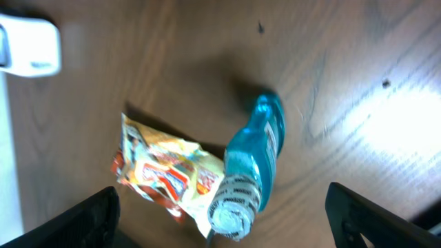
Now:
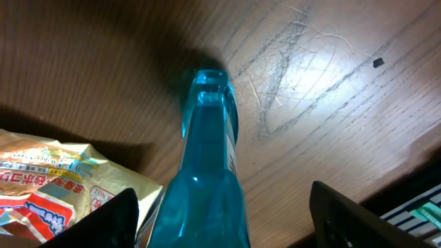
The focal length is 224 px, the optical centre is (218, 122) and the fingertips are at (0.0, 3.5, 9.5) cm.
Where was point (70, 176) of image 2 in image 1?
[188, 161]
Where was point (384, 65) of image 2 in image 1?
[392, 87]
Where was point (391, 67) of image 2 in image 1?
[399, 87]
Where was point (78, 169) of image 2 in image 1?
[192, 158]
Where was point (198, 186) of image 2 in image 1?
[249, 133]
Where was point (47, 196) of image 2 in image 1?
[177, 170]
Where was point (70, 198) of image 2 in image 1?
[187, 173]
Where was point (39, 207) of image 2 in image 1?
[172, 175]
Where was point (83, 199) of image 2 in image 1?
[194, 174]
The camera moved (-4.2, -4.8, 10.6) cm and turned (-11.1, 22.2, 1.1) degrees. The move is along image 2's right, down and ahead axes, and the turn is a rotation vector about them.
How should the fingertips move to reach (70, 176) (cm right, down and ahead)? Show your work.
In image 1: (188, 161)
Lens distortion: small
With the camera's turn undone = (188, 161) rotated by (11.1, -22.2, -1.1) degrees = (91, 121)
Shift in y = 121 − 176 = -55 px
Pixels from centre = 121 − 122 = -1 px
Depth = (focal length × move down − pixels from centre × move ahead) / shift = (224 × (-4.8) − (-1) × 10.6) / (-55) = (-1075.2 − (-10.6)) / (-55) = -1064.6 / (-55) = 19.4 cm
Right of the camera = (x − centre x) × depth / focal length = (70 − 218) × 19.4 / 224 = -12.8 cm
Down from the camera = (y − centre y) × depth / focal length = (176 − 122) × 19.4 / 224 = 4.7 cm
Offset = (right, down, depth) − fingertips = (-12.8, 4.7, 19.4) − (0.0, 3.5, 9.5) = (-12.8, 1.2, 9.9) cm
If I closed now, would that point be between the fingertips? no
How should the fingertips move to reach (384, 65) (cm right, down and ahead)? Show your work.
In image 1: (392, 87)
Lens distortion: small
With the camera's turn undone = (392, 87) rotated by (11.1, -22.2, -1.1) degrees = (284, 49)
Shift in x = 284 − 384 = -100 px
Pixels from centre = 284 − 218 = 66 px
Depth = (focal length × move right − pixels from centre × move ahead) / shift = (224 × (-4.2) − 66 × 10.6) / (-100) = (-940.8 − 699.6) / (-100) = -1640.4 / (-100) = 16.4 cm
Right of the camera = (x − centre x) × depth / focal length = (384 − 218) × 16.4 / 224 = 12.2 cm
Down from the camera = (y − centre y) × depth / focal length = (65 − 122) × 16.4 / 224 = -4.2 cm
Offset = (right, down, depth) − fingertips = (12.2, -4.2, 16.4) − (0.0, 3.5, 9.5) = (12.2, -7.7, 6.9) cm
If I closed now, would that point be between the fingertips? no
